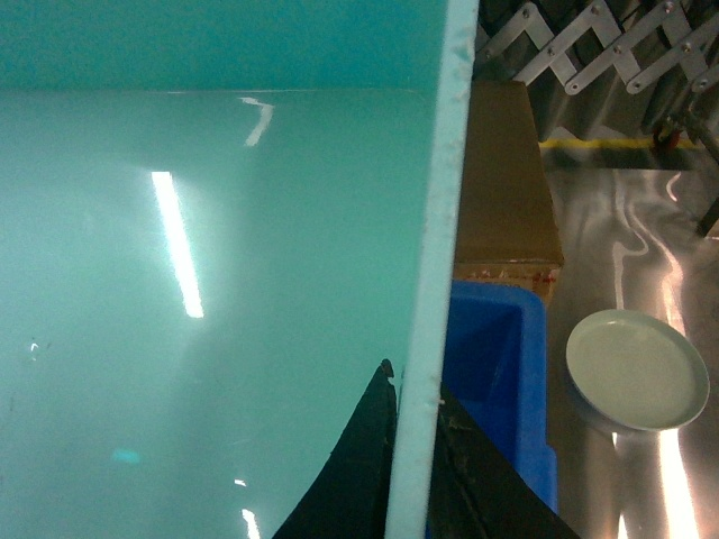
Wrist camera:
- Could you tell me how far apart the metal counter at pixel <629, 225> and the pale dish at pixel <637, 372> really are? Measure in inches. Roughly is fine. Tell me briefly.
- I'd say 13 inches.
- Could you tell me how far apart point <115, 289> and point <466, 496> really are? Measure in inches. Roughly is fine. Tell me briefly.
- I'd say 6 inches.
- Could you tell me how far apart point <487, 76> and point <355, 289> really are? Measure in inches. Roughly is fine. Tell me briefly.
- I'd say 35 inches.
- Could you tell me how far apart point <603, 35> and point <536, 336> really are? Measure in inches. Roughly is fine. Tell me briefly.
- I'd say 29 inches.
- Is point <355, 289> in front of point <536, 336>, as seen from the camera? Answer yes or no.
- yes
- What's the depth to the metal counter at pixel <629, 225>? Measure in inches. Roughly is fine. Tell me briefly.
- It's 34 inches away.
